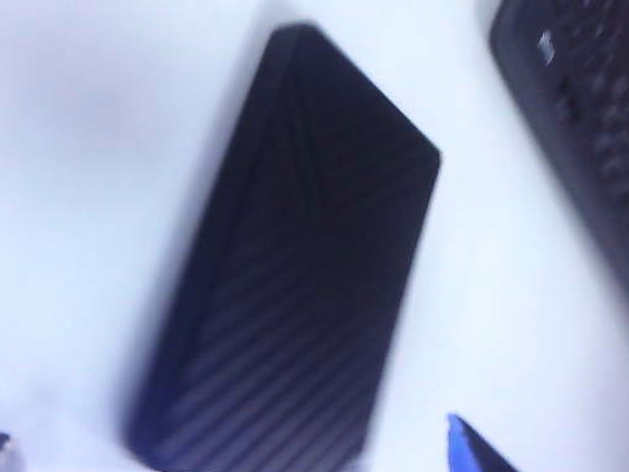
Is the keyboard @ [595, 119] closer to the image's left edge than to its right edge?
no
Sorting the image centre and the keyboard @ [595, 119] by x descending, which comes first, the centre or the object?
the object
